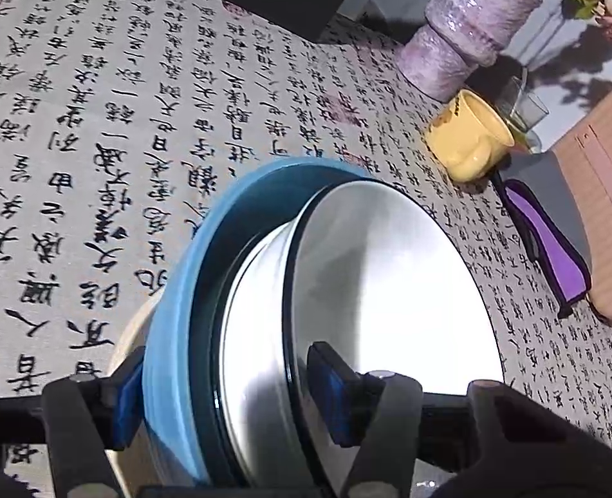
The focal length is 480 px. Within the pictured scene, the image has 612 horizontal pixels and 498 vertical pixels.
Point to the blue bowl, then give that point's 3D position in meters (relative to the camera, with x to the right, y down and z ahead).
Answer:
(172, 324), at (-0.032, 0.018, 0.111)

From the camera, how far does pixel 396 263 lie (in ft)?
0.618

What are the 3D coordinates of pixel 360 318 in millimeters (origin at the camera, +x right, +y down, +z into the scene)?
(22, 28, 191)

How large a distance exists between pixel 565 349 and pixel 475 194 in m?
0.231

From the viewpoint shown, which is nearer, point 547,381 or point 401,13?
point 547,381

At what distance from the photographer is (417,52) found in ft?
2.302

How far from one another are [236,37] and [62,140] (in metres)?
0.285

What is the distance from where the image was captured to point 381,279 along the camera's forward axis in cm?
19.0

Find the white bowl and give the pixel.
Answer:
[398,285]

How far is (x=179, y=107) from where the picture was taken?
1.241 ft

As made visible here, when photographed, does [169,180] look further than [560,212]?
No

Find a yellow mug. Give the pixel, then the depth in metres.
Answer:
(468, 137), 0.553 metres

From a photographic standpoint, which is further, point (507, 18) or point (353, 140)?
point (507, 18)

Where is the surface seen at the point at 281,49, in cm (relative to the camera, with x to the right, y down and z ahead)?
(-2.4, -24.0, 54.6)

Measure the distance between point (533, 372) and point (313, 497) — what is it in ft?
1.517

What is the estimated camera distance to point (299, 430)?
107 mm

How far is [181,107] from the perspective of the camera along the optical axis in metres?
0.380

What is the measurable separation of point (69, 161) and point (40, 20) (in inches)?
7.04

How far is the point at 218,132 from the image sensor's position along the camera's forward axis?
0.386 metres

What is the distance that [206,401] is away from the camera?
11.4cm
